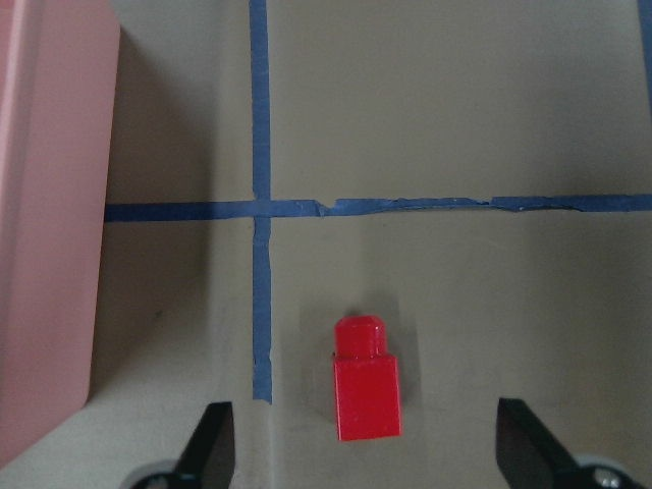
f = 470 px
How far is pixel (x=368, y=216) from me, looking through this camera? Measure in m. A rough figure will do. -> 0.27 meters
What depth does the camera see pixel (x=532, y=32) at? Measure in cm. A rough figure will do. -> 28 centimeters
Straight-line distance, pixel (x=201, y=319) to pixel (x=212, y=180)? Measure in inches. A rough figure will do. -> 3 inches
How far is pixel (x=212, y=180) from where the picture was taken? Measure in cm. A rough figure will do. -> 27 centimeters
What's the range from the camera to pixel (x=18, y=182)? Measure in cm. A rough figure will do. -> 17 centimeters
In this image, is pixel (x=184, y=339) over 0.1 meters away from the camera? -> yep
